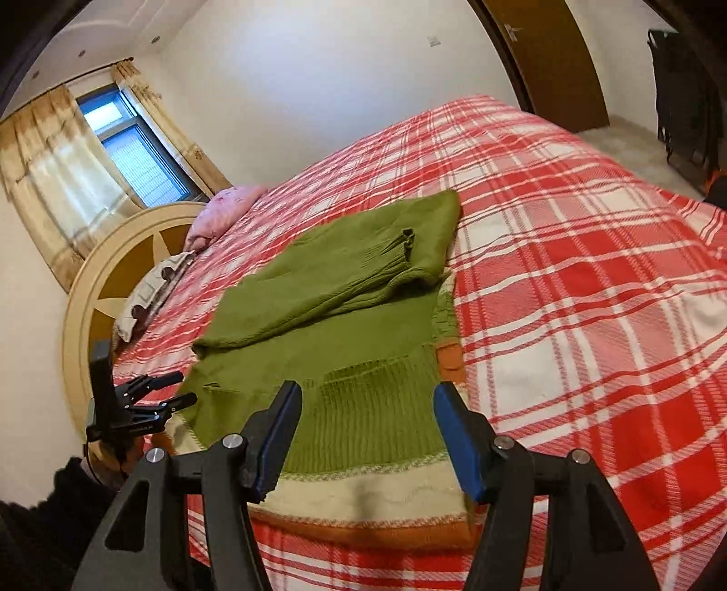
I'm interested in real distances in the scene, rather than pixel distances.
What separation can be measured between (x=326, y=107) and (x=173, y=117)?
1332mm

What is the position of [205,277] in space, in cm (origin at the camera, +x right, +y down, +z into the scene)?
(-54.9, -11.9, 83.4)

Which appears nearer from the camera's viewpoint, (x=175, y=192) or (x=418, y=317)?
(x=418, y=317)

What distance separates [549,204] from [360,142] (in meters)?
1.196

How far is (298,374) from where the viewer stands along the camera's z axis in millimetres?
260

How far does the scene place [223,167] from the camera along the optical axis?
1993mm

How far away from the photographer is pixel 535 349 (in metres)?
0.159

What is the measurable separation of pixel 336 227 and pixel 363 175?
0.304 meters

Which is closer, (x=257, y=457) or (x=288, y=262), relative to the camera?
(x=257, y=457)

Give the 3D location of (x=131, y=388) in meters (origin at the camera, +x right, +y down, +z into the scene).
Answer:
(-0.336, 0.109, 0.283)

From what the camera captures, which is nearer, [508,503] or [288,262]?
[508,503]

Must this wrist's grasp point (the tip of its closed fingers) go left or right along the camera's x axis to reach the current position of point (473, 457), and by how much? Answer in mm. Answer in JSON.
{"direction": "right", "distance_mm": 29}

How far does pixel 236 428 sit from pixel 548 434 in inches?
10.86

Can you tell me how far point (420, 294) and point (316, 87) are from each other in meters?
2.346

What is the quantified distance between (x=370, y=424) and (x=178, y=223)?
2.014m

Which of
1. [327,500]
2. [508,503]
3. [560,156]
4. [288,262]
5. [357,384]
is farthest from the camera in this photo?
[288,262]

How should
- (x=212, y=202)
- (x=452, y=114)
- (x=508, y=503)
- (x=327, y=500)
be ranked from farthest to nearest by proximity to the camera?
(x=212, y=202)
(x=452, y=114)
(x=327, y=500)
(x=508, y=503)

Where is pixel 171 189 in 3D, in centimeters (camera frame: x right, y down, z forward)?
(-156.5, -98.4, 167.4)

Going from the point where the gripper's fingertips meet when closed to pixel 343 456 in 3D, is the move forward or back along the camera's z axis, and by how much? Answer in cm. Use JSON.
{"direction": "forward", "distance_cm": 5.0}

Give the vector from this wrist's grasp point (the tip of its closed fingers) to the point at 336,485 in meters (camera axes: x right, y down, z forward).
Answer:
(-0.021, 0.078, 0.030)

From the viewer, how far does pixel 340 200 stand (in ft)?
1.868

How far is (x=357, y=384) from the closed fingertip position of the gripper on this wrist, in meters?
0.089

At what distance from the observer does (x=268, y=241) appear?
0.668 m

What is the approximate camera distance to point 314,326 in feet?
0.982

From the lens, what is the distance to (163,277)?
114.4cm

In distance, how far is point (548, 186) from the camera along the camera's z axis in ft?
0.831

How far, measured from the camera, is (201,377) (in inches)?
14.07
